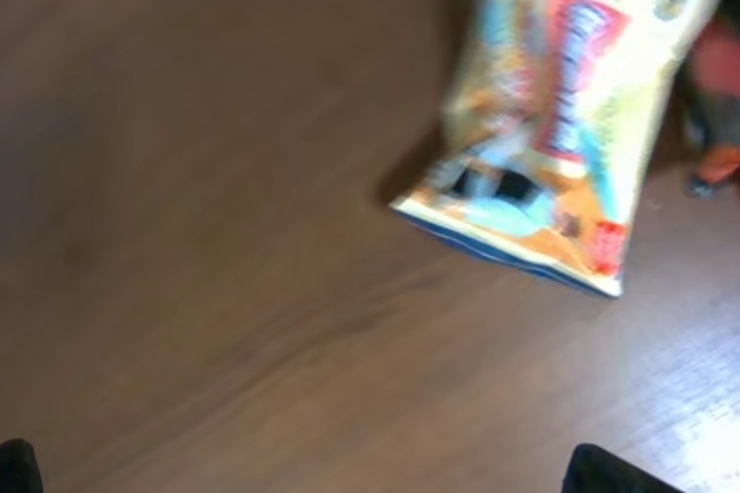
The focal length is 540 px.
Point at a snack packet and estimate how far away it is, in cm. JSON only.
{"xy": [583, 37], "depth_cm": 28.3}
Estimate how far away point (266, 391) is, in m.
0.377
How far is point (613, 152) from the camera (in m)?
0.299
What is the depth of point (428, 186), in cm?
32.5
